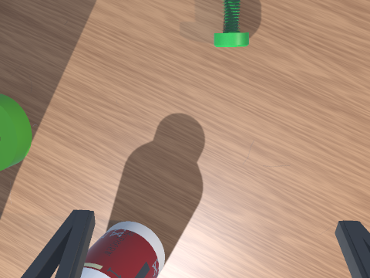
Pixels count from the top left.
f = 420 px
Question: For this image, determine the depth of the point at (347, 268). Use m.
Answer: about 0.301 m

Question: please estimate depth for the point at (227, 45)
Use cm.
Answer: about 26.5 cm

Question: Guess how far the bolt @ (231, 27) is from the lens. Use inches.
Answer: about 10.5 in

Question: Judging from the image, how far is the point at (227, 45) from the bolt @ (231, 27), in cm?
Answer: about 1.3 cm

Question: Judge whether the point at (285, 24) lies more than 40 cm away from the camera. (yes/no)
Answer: no

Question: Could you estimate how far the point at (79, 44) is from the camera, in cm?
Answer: about 31.7 cm

